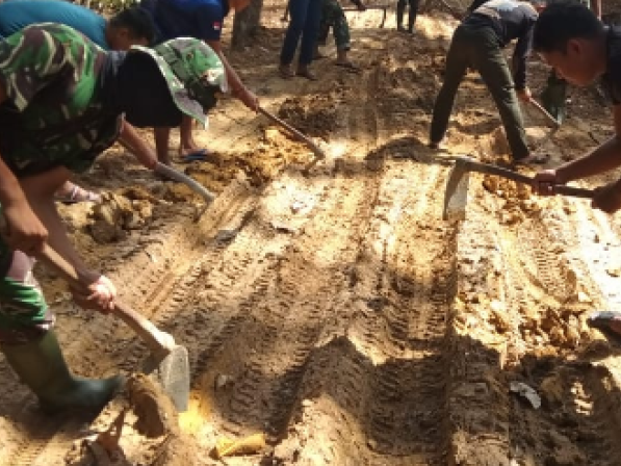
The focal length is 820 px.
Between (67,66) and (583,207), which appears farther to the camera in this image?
(583,207)

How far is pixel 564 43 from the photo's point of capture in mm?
3175

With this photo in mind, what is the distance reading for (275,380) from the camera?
12.4 ft

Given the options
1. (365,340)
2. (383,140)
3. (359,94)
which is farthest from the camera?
(359,94)

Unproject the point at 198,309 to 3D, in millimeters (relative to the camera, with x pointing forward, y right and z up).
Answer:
(4457, -582, -404)

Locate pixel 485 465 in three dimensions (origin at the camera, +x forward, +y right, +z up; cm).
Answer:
(296, 64, -86)

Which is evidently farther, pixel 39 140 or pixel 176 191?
pixel 176 191

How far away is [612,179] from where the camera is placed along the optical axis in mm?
6199

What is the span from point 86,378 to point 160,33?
3.06 m

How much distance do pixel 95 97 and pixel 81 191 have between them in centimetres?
303

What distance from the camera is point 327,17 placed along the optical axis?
1064 centimetres

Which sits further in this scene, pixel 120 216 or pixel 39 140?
pixel 120 216

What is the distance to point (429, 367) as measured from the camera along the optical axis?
383 centimetres

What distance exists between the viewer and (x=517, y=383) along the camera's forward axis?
356 centimetres

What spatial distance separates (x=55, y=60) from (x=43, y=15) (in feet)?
6.80

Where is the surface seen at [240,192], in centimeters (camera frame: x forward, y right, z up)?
(627, -51, 30)

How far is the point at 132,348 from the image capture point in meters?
4.09

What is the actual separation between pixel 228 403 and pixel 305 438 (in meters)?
0.62

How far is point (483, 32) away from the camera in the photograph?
662 cm

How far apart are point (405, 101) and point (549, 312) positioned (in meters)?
5.06

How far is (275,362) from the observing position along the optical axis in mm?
3936

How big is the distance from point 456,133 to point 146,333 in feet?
16.9

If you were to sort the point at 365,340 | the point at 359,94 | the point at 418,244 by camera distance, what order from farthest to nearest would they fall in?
1. the point at 359,94
2. the point at 418,244
3. the point at 365,340
